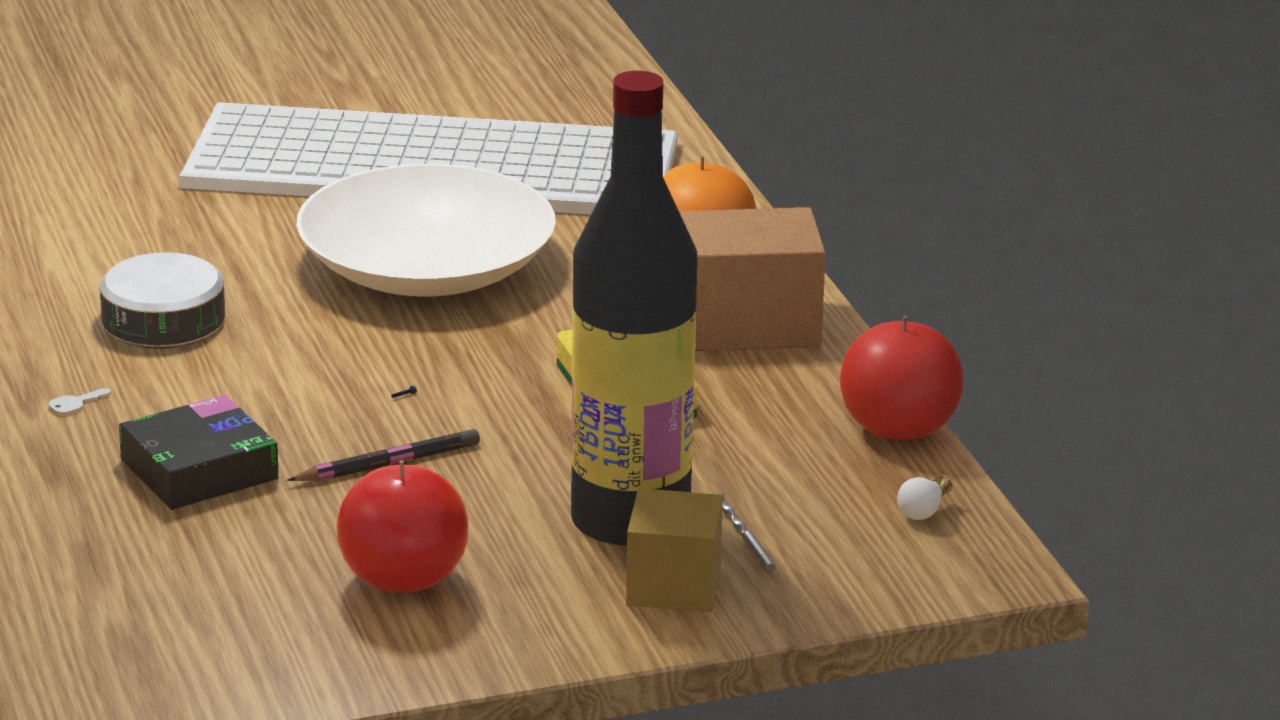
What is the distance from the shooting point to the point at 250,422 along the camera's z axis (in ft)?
7.83

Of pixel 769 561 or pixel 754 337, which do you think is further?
pixel 754 337

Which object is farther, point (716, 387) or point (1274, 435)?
point (1274, 435)

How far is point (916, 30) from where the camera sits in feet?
15.95

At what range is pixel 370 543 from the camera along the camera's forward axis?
222.1 cm

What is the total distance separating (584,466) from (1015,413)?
1.71m

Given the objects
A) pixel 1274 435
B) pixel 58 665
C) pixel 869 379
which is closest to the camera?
pixel 58 665

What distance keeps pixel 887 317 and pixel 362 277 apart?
1.65 m

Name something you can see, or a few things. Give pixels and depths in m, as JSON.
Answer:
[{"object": "bulb", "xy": [922, 496], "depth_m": 2.330}, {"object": "bowl", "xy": [426, 227], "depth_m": 2.688}]

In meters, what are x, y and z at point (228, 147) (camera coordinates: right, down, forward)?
(-0.310, -0.160, 2.782)

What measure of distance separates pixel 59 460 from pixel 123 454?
0.141 feet

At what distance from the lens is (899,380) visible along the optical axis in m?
2.39

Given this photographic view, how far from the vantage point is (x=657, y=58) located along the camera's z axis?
4.77 m

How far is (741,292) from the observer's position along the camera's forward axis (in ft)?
8.27

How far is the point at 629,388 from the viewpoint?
7.413ft

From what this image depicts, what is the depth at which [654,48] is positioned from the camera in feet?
15.73

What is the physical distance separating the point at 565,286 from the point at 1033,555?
0.47 m

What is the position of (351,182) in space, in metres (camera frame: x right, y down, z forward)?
(-0.209, -0.129, 2.685)
